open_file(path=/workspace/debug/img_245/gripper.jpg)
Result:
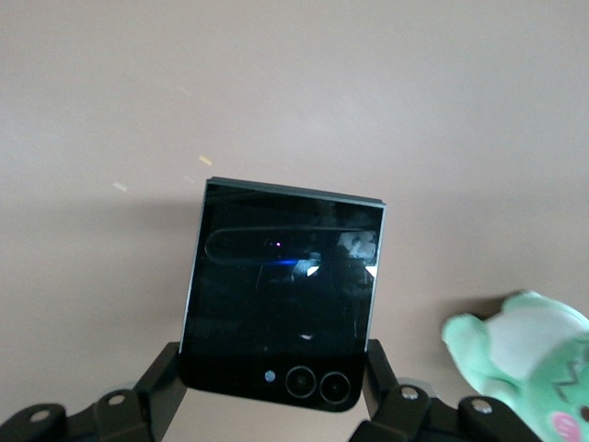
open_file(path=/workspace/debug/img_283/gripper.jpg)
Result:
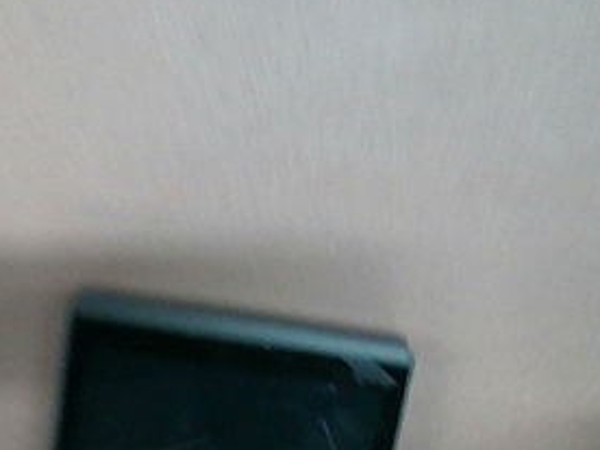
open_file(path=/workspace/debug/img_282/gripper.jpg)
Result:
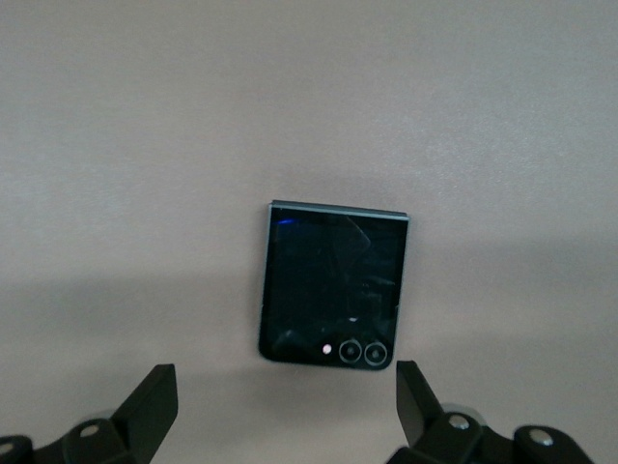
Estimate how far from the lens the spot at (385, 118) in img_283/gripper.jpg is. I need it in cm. 18.4
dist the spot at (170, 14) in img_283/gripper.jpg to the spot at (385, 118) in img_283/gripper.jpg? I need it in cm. 5.0
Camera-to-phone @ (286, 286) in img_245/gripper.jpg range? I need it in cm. 13.4
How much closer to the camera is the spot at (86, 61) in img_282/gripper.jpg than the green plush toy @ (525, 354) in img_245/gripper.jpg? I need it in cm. 6.6
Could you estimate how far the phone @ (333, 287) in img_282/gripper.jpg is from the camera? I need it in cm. 18.5
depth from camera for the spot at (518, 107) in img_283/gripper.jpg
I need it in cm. 18.7
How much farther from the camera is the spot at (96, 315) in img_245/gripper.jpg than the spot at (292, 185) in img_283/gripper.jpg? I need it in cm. 15.8
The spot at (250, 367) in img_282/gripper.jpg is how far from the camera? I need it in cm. 20.2
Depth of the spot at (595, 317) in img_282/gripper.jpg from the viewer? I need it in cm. 20.7
